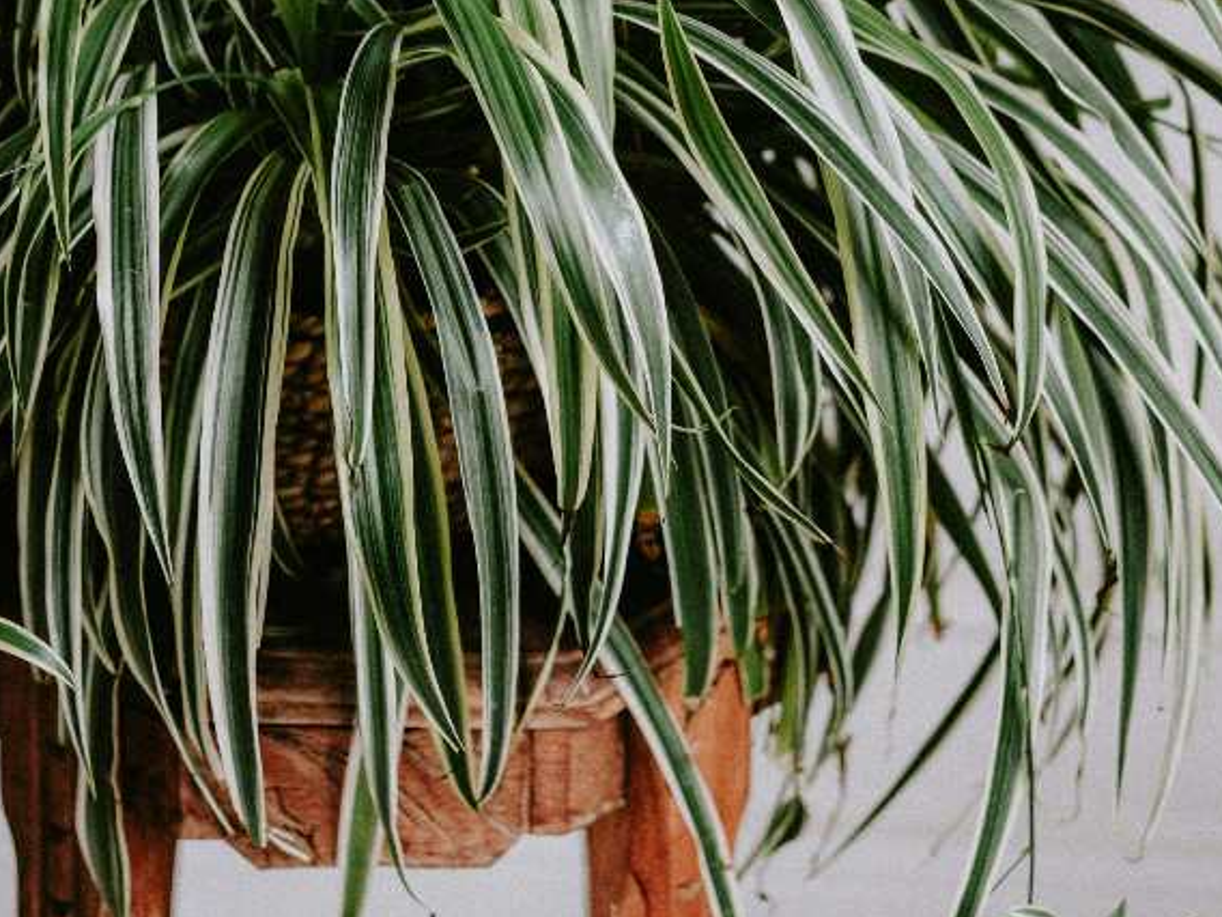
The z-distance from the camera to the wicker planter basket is 1.02 m.
